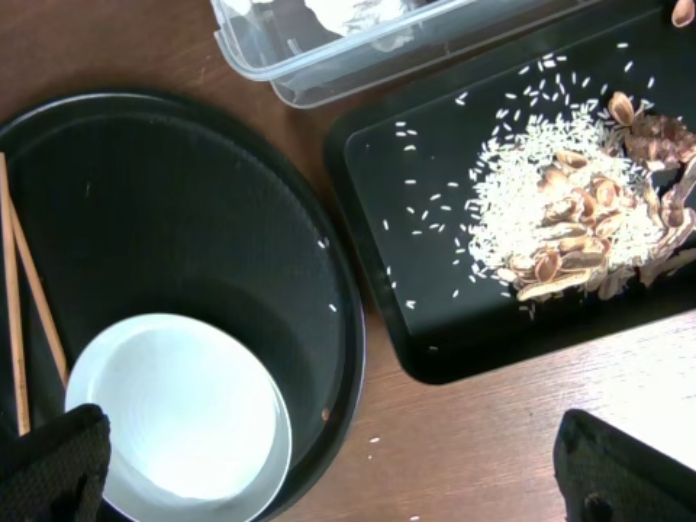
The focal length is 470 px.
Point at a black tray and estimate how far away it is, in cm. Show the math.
Location: (467, 334)
Edge pixels: (526, 37), (615, 331)
Span in pixels = sqrt((615 - 526)^2 + (331 - 37)^2) = 307 px
Real span: about 19.9 cm
Depth = focal length * real span / span in pixels = 470 * 19.9 / 307 = 30.5 cm
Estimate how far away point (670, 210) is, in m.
0.30
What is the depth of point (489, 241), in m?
0.32
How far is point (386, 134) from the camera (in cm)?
32.4
